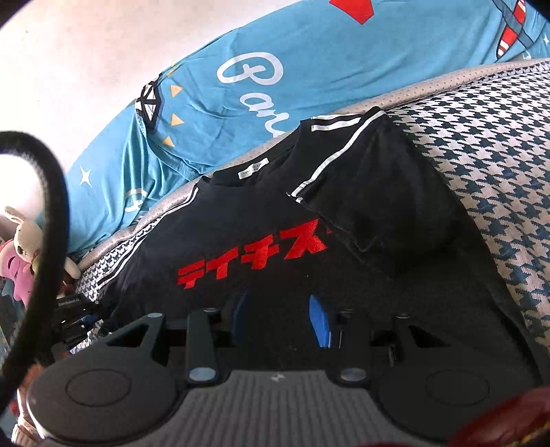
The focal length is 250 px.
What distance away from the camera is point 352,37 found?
0.24 m

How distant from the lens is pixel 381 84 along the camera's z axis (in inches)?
10.69

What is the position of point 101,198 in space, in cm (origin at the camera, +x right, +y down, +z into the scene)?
(-32.5, -7.0, 38.9)

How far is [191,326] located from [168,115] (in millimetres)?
332

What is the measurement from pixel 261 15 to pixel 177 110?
0.19 metres

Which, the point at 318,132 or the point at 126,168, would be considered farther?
the point at 126,168

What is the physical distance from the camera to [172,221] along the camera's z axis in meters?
0.32

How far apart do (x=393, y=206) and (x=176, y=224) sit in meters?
0.25

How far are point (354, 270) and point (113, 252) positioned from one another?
41.5cm

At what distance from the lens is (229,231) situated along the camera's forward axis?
0.855ft

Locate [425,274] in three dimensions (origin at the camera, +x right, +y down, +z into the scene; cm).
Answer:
(10.2, 2.7, 15.6)

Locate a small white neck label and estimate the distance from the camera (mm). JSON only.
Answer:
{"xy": [253, 169], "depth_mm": 298}

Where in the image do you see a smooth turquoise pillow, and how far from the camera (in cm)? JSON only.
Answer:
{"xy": [309, 69], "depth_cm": 27.1}

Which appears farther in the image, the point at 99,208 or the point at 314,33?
the point at 99,208

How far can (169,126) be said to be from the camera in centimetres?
31.9

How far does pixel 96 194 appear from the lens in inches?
15.19

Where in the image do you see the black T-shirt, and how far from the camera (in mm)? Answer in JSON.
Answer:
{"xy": [275, 241], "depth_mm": 228}

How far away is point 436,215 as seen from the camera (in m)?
0.17

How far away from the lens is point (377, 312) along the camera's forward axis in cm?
15.9

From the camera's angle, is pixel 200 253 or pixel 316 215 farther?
pixel 200 253
